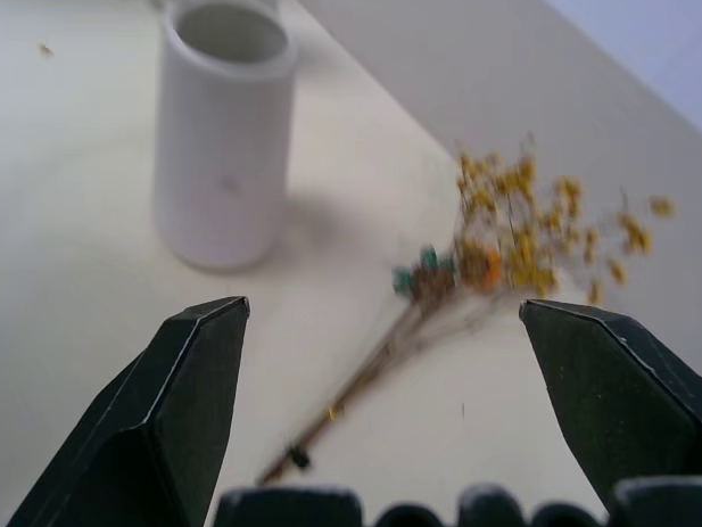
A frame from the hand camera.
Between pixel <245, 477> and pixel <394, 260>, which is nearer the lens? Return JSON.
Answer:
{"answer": "pixel <245, 477>"}
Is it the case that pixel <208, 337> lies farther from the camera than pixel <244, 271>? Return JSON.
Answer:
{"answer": false}
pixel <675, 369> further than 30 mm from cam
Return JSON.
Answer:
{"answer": true}
